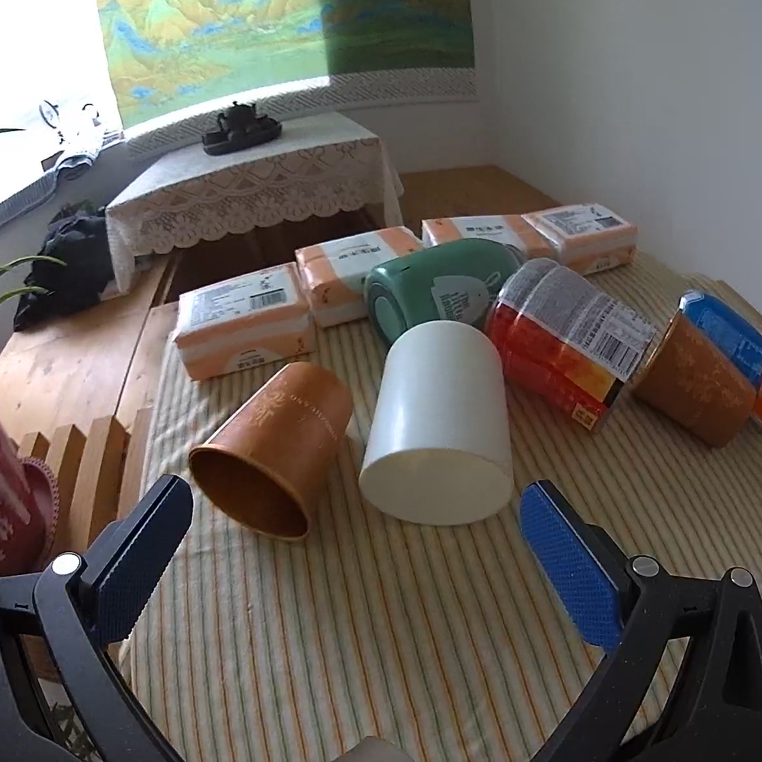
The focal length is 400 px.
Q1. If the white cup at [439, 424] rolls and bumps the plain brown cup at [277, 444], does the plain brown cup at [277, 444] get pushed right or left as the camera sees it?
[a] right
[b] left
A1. b

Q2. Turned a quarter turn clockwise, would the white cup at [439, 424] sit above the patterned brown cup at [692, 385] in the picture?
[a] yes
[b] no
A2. a

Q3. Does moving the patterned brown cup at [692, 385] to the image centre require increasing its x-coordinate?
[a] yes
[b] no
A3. b

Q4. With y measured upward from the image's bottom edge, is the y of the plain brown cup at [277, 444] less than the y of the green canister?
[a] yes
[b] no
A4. a

